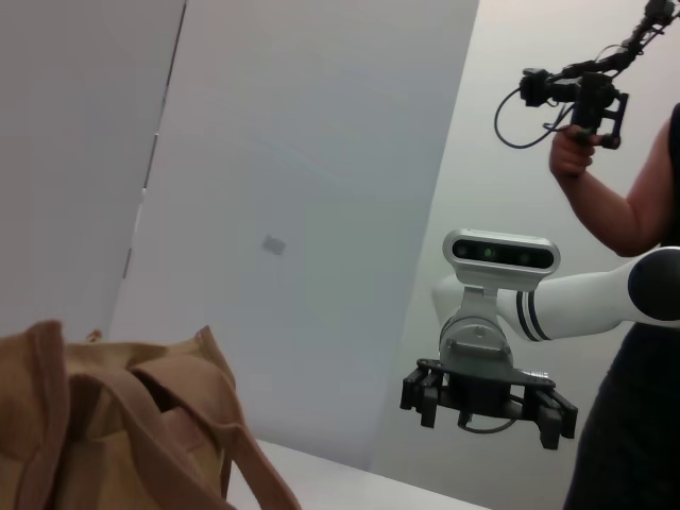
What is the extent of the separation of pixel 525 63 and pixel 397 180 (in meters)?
1.03

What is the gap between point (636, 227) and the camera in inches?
38.02

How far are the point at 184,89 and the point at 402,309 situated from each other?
1.383ft

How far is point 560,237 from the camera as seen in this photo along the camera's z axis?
1740mm

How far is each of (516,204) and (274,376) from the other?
3.495 ft

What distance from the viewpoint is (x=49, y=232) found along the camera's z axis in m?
0.72

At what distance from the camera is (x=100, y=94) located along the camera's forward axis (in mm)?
751

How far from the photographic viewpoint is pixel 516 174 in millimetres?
1730

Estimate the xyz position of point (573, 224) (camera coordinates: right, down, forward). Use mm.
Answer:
(640, -89, 1736)

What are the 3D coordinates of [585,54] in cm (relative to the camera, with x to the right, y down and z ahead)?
(66.6, -53.6, 172.1)

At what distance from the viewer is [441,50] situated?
872mm

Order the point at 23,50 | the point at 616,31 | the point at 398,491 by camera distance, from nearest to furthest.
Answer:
the point at 23,50 → the point at 398,491 → the point at 616,31

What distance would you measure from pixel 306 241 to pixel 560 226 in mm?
1072

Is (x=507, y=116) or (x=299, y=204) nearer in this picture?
(x=299, y=204)

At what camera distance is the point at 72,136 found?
0.72 meters

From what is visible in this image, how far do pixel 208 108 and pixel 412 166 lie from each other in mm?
288

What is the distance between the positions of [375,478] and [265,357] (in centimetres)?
21.5

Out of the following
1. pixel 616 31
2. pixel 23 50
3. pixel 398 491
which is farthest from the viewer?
pixel 616 31

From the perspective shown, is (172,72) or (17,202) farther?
(172,72)

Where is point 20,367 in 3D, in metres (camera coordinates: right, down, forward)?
(-0.115, 0.040, 0.240)

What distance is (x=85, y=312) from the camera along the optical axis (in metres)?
0.82

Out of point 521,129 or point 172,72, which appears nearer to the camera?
point 172,72

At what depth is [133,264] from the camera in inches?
34.86
